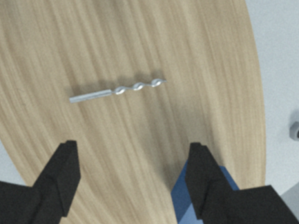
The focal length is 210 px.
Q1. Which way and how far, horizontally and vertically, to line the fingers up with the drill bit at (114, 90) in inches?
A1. 0.5 inches to the left and 1.0 inches up.

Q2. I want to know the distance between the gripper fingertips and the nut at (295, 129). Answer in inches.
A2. 6.0 inches.

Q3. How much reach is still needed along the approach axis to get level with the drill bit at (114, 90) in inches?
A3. 1.7 inches.

